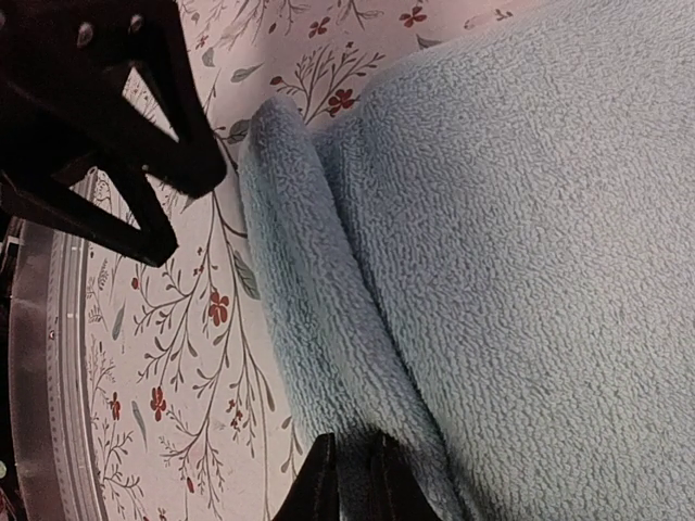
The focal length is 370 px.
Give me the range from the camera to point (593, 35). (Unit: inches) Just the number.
3.1
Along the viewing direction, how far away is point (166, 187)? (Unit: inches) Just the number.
8.2
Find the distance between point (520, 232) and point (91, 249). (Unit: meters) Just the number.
0.322
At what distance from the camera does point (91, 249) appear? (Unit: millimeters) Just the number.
268
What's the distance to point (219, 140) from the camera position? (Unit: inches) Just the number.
7.3
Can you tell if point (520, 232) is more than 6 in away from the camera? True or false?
False.
